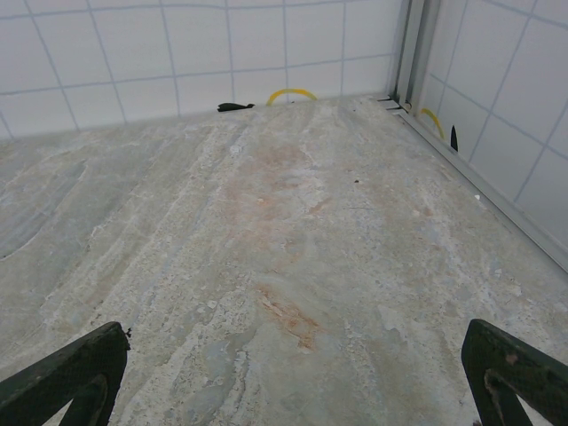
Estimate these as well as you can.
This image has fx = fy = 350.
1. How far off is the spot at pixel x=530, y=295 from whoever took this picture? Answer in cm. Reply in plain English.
The photo places the spot at pixel x=530, y=295 at a depth of 22.0 cm.
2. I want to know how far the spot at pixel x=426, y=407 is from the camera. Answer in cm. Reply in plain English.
From the viewpoint of this photo, the spot at pixel x=426, y=407 is 17.2 cm away.
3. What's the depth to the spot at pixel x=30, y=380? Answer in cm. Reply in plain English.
The distance from the camera to the spot at pixel x=30, y=380 is 6.4 cm.
